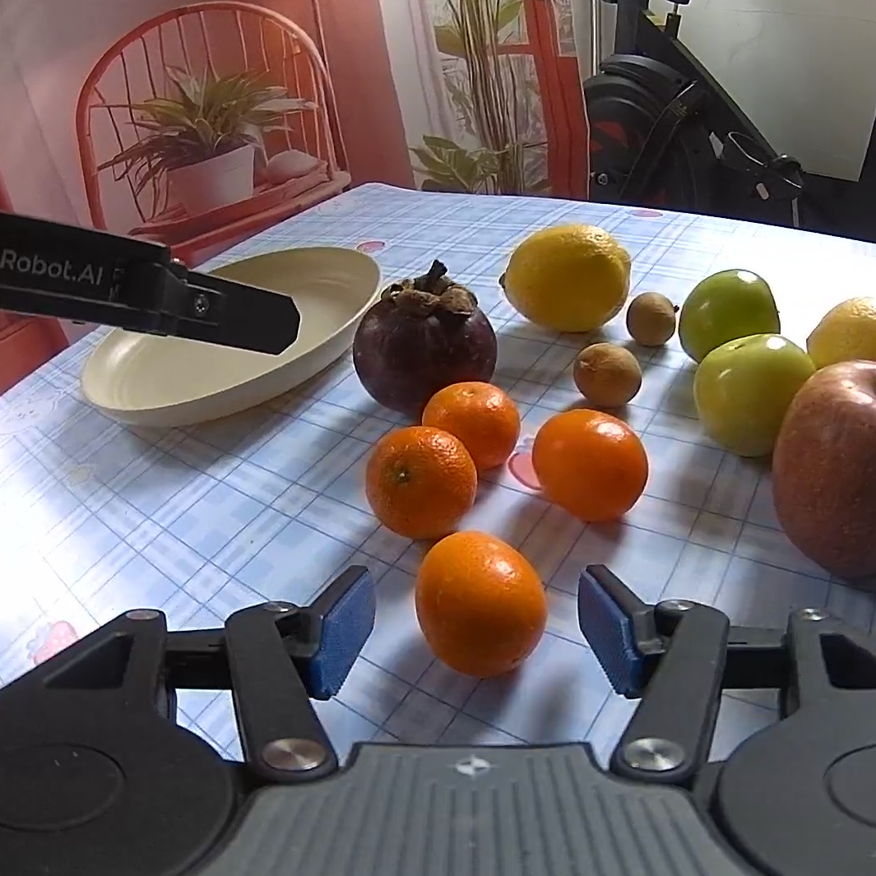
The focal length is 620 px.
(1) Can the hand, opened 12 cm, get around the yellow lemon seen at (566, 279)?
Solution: yes
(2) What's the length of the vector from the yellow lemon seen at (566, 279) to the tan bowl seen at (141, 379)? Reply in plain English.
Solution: The yellow lemon seen at (566, 279) and the tan bowl seen at (141, 379) sit about 23.2 cm from each other.
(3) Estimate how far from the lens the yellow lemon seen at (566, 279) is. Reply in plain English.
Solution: The depth of the yellow lemon seen at (566, 279) is 26.1 cm.
